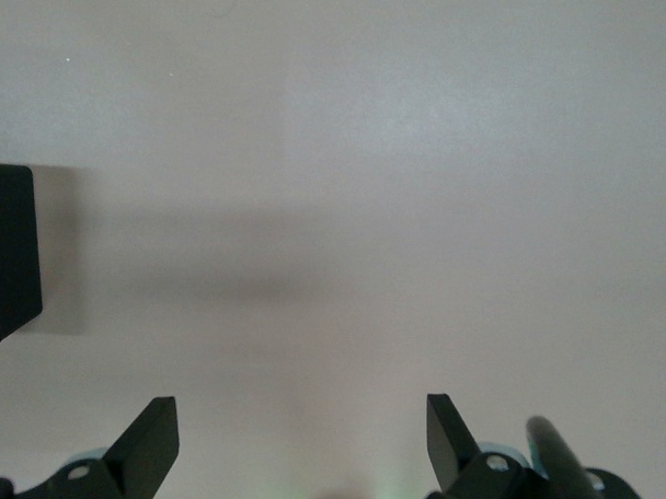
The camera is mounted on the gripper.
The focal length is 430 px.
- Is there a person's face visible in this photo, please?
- No, there isn't.
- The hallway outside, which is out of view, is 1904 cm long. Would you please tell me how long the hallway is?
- The hallway is 1904 cm long.
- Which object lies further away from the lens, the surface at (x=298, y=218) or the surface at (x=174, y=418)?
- The surface at (x=298, y=218) is the more distant one.
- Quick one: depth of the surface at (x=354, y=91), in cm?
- Around 55.4 centimeters.
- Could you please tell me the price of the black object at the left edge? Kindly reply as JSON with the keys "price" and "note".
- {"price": null, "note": "The price can't be told from the photo."}
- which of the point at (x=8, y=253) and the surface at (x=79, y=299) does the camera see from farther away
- It's the surface at (x=79, y=299).
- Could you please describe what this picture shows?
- A plain, pale grey surface with soft shadows fills most of the view, with dark gripper parts along the bottom edge and a black object at the left edge.
